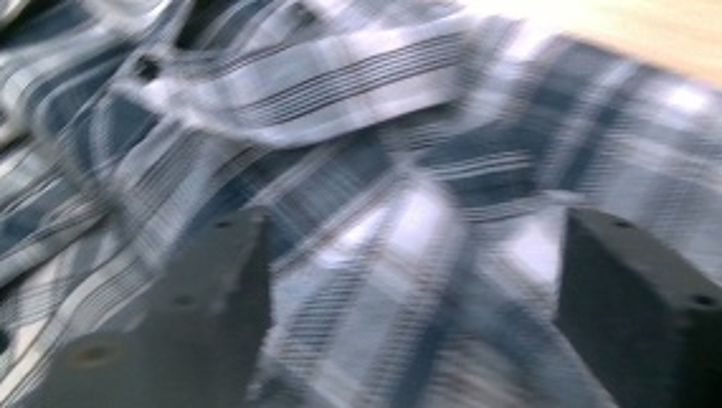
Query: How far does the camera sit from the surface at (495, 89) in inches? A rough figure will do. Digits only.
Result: 9
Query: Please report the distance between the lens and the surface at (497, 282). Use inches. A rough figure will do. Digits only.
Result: 7
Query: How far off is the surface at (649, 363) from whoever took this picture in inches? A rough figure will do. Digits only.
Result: 3
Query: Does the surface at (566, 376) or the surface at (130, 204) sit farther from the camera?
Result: surface at (130, 204)
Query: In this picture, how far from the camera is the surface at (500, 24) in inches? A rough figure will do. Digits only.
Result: 9
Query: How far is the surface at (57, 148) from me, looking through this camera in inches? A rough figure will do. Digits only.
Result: 10
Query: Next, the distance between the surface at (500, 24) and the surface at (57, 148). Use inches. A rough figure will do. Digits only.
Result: 8
